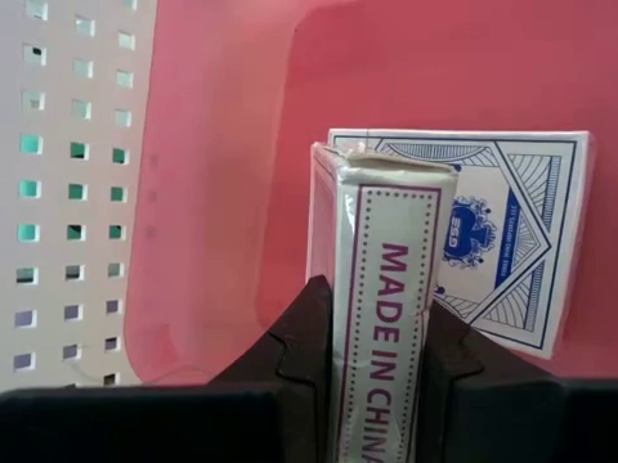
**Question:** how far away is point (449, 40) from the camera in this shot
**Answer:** 15.6 cm

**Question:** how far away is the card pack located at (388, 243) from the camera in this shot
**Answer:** 6.5 cm

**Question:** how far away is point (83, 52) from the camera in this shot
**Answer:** 20.4 cm

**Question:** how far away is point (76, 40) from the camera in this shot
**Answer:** 20.1 cm

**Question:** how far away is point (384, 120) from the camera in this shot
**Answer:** 17.2 cm

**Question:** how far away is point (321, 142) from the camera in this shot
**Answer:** 18.8 cm

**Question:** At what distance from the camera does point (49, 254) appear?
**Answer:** 20.0 cm

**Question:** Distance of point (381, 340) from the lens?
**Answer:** 6.9 cm

